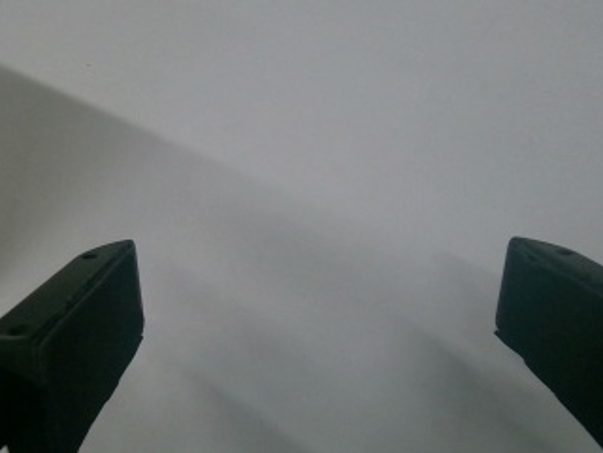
**Question:** Depth-wise, which is further back, point (530, 297) or point (355, 199)?
**Answer:** point (355, 199)

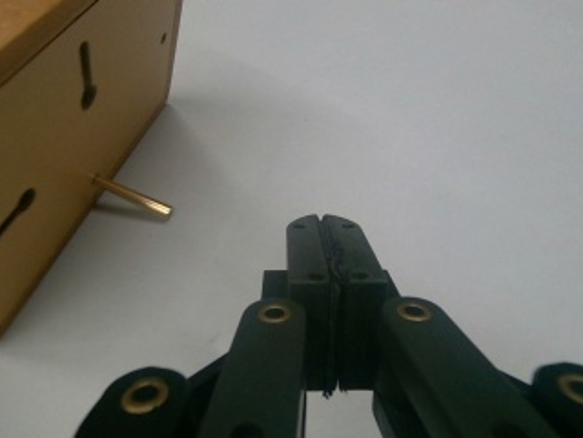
**Question:** Depth-wise, which is further back, point (163, 223) or point (356, 229)?
**Answer:** point (163, 223)

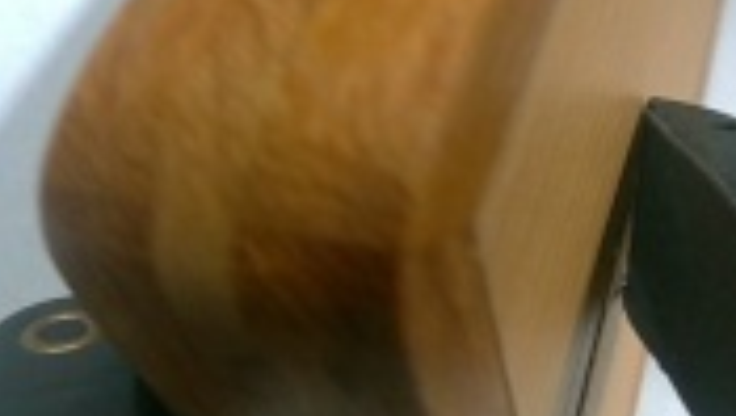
**Question:** Depth-wise, which is further back, point (363, 334) or point (670, 224)?
**Answer:** point (670, 224)

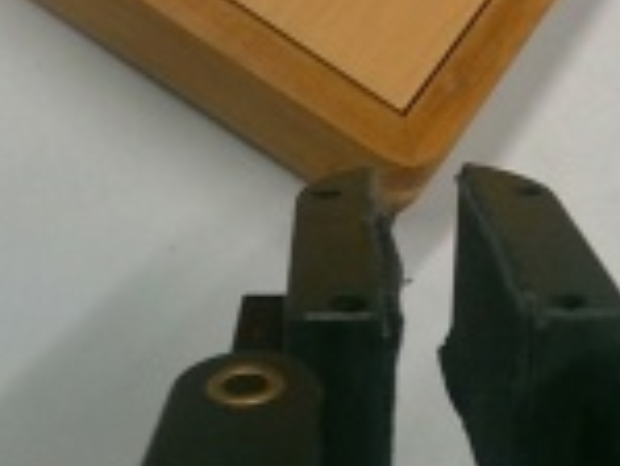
**Question:** Depth-wise, which is further back, point (597, 31) or point (81, 185)?
**Answer:** point (597, 31)

